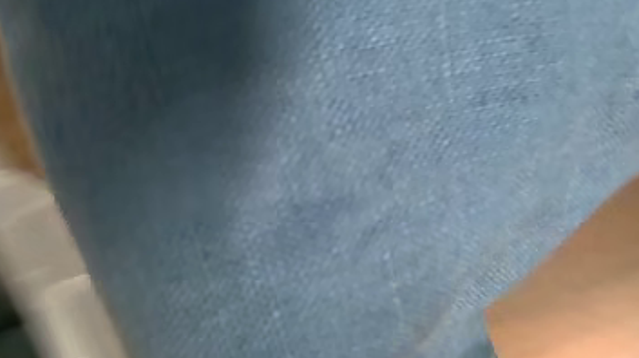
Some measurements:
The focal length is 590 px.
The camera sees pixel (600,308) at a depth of 40 centimetres.
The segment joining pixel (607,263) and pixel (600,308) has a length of 3 centimetres.
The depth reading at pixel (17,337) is 40 centimetres.
